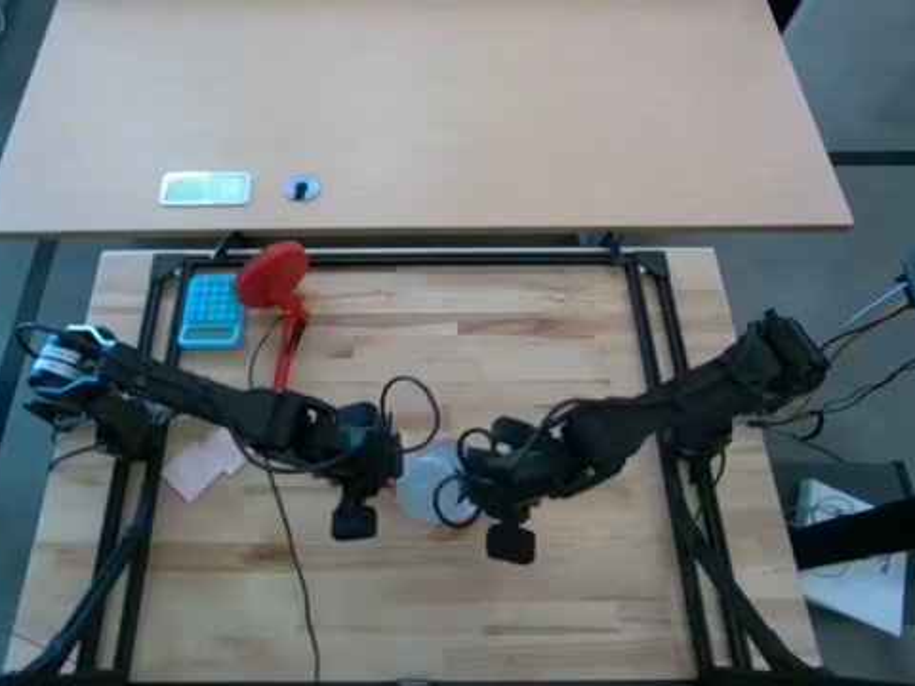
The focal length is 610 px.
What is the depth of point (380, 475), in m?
0.699
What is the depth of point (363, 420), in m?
0.840
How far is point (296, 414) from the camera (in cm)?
69.2
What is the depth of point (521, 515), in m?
0.767
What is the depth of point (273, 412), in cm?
68.2
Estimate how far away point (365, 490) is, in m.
0.804
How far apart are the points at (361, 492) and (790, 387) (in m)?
0.517
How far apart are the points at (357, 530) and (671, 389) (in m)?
0.409
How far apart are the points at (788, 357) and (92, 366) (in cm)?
78.5
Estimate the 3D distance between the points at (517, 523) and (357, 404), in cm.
26.7
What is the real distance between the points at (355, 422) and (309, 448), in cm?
15.6
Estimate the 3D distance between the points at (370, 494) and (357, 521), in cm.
5.0
